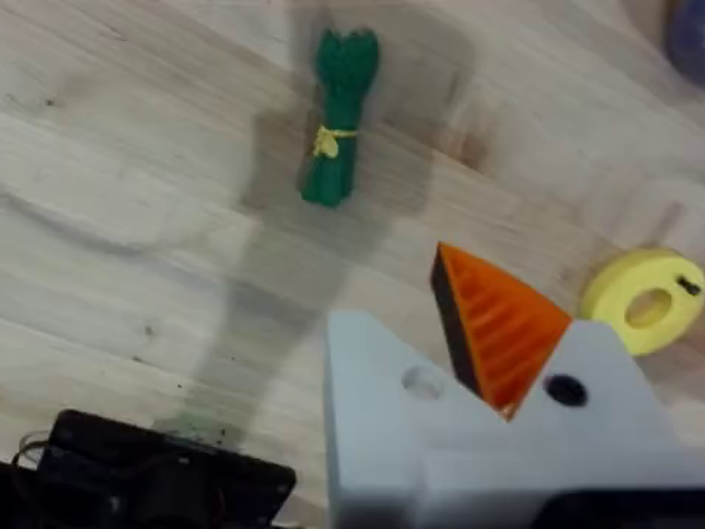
Question: Let me know the depth of the point at (387, 193). (in cm) Number only.
Answer: 35

Question: Out of the point at (704, 353) and the point at (194, 50), which one is the farther away?
Answer: point at (704, 353)

Question: Are the camera and the point at (141, 191) separated by more than 13 centimetres?
Answer: Yes

